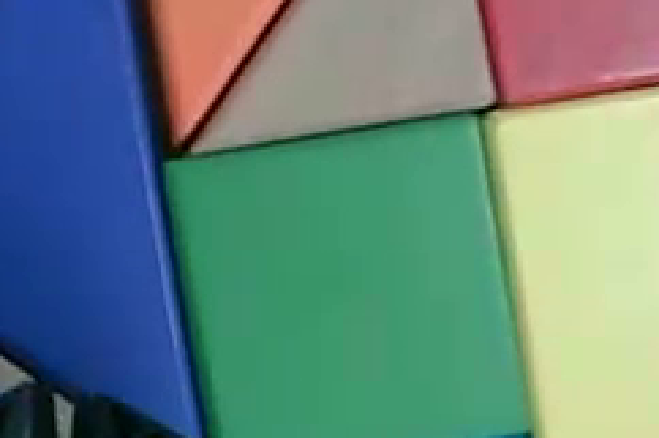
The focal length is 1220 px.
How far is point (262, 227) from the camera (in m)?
0.130
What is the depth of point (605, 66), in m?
0.133
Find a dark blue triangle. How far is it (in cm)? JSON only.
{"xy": [6, 191], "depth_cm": 12.8}
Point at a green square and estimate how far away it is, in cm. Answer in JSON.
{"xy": [339, 254], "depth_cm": 13.1}
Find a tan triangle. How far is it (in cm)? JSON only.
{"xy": [377, 42], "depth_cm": 13.0}
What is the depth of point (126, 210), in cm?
12.9
